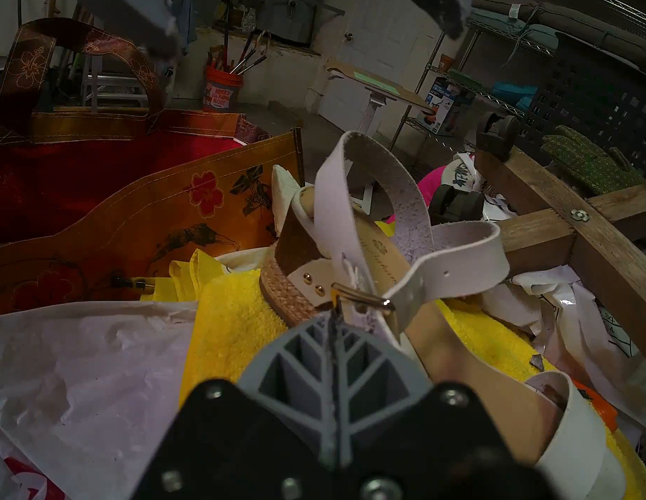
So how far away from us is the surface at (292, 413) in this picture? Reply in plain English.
Relative to the camera, the surface at (292, 413) sits at a depth of 7.1 centimeters.
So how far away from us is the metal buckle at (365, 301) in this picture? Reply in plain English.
Relative to the camera, the metal buckle at (365, 301) sits at a depth of 11.4 centimeters.
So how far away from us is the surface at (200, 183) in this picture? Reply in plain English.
Relative to the camera, the surface at (200, 183) sits at a depth of 27.8 centimeters.
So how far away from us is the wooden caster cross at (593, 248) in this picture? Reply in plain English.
Relative to the camera, the wooden caster cross at (593, 248) sits at a depth of 25.2 centimeters.
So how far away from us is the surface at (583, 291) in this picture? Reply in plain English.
Relative to the camera, the surface at (583, 291) sits at a depth of 26.4 centimeters.
